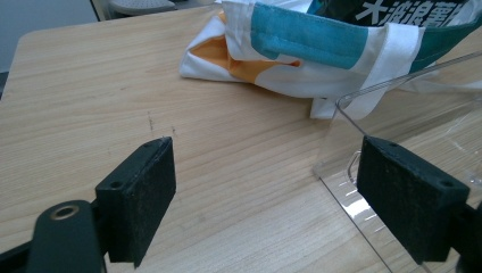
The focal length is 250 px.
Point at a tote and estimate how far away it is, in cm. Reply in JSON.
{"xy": [307, 55], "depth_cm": 19.9}
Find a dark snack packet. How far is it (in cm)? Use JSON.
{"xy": [362, 13], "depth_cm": 21.0}
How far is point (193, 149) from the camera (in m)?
0.240
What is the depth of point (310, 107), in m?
0.284
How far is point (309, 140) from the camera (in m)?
0.251
